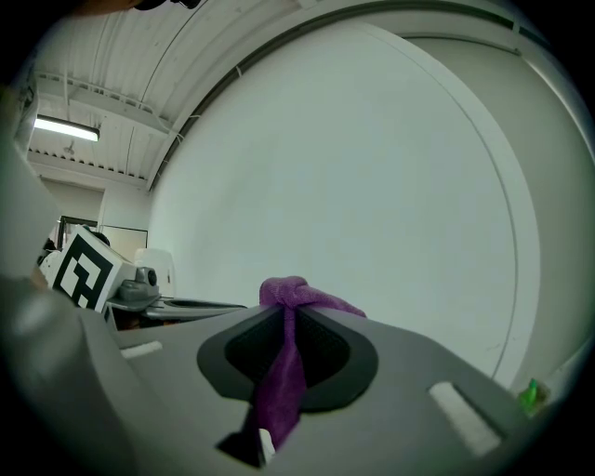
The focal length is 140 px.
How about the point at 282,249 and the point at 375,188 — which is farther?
the point at 282,249

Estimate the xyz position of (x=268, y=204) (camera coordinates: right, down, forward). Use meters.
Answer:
(-0.082, -0.084, 0.377)

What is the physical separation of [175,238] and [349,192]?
1.080 metres

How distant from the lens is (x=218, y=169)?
56.0cm

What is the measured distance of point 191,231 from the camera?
25.08 inches

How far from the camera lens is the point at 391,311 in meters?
0.211

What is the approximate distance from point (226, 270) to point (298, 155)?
1.395ft

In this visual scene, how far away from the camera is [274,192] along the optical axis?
0.370 m

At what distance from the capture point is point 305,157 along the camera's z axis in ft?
1.096

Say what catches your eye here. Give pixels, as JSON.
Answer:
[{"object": "cloth", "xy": [287, 372]}]

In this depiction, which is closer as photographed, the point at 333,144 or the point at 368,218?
the point at 368,218

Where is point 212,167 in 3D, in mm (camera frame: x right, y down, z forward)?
(-426, -337, 597)

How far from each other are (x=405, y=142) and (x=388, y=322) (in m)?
0.361

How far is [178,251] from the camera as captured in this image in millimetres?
720

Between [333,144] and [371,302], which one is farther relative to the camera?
[333,144]

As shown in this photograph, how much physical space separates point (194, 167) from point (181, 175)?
32.5 centimetres

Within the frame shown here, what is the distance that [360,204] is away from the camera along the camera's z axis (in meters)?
0.261

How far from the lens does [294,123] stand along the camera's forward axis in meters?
0.368
